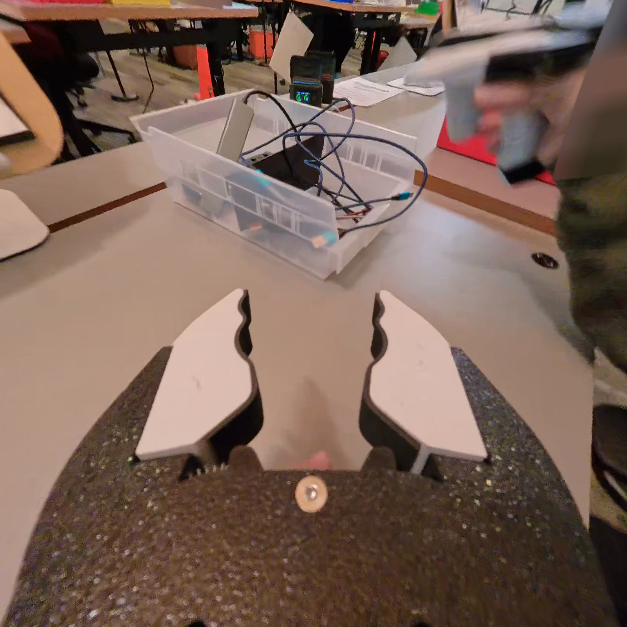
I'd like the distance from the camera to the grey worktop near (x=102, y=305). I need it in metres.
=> Depth: 0.26 m.
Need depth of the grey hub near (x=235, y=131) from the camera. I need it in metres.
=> 0.34 m, roughly.
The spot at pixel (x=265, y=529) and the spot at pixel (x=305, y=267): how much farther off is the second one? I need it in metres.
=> Roughly 0.27 m farther from the camera.
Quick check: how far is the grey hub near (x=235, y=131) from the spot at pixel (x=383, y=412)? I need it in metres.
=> It comes to 0.39 m.
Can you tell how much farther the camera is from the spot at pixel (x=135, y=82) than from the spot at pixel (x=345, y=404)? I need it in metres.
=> About 2.79 m.
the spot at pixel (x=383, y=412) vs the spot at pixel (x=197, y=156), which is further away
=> My answer is the spot at pixel (x=197, y=156).
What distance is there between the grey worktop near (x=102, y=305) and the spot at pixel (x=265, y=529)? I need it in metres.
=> I get 0.30 m.
